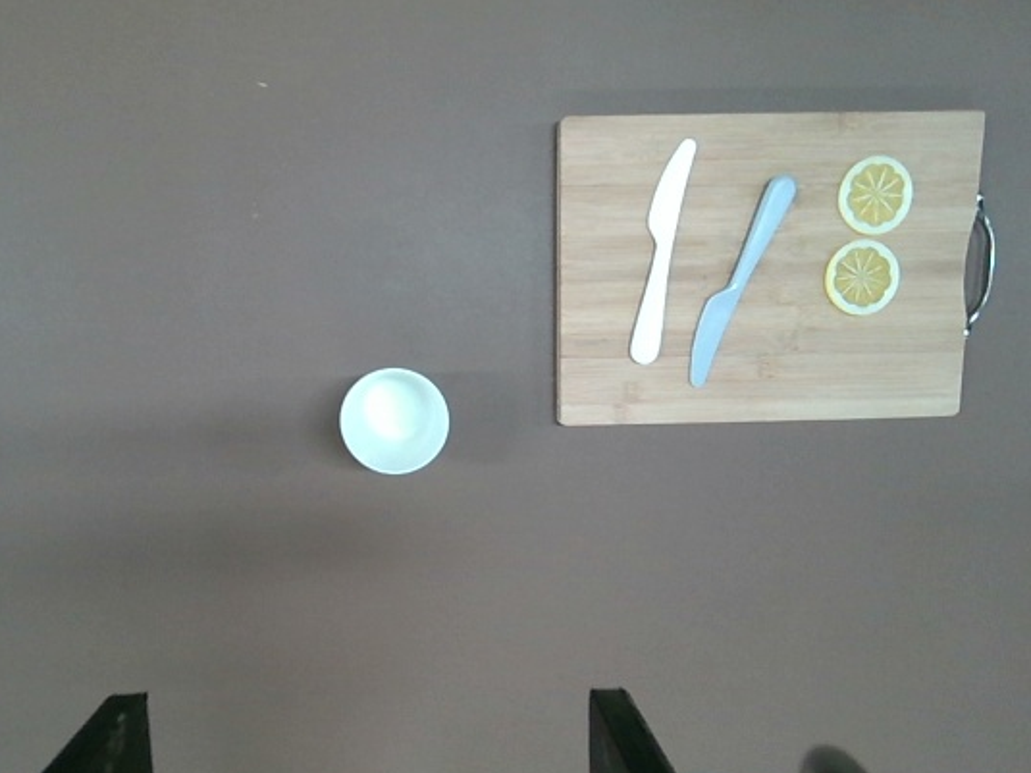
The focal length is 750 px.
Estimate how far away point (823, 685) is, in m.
0.652
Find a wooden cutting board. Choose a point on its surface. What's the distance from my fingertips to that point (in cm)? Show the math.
Where the fingertips would meet: at (369, 702), depth ≈ 16.4 cm
Wooden cutting board: at (796, 359), depth ≈ 59.7 cm
Forward = object depth − fingertip depth = 59.7 − 16.4 = 43.3 cm
Right of the fingertips ≈ 31.5 cm
Down from the fingertips ≈ -11.7 cm
Distance = √(forward² + right² + down²) = √(43.3² + 31.5² + (-11.7)²) = 54.8 cm
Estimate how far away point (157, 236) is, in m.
0.588
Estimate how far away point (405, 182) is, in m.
0.586
